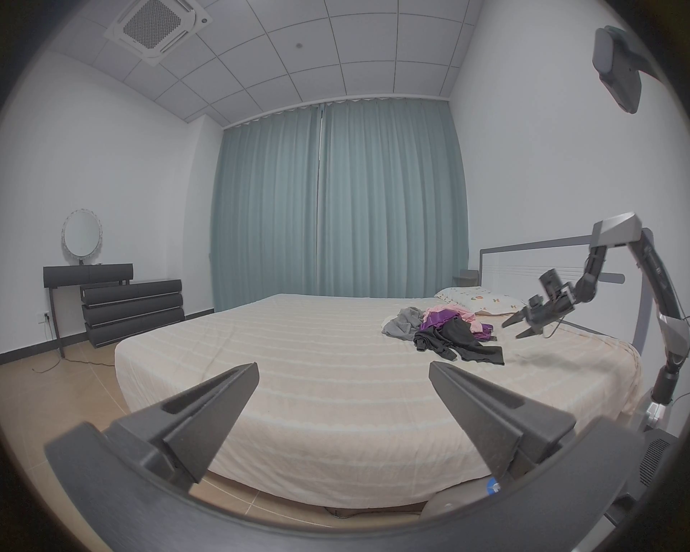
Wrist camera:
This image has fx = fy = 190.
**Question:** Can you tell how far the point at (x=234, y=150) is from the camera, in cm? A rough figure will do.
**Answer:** Approximately 217 cm.

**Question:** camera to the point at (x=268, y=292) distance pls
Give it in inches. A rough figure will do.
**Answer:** It's 86 in away.

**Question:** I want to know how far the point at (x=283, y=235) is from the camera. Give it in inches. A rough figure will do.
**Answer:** 83 in or so.

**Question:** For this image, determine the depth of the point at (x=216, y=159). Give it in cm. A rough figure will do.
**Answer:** That's 218 cm.

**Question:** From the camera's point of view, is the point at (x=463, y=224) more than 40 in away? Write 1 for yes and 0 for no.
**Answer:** 1

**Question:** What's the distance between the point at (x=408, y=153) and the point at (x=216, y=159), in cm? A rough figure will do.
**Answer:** Best guess: 271 cm.

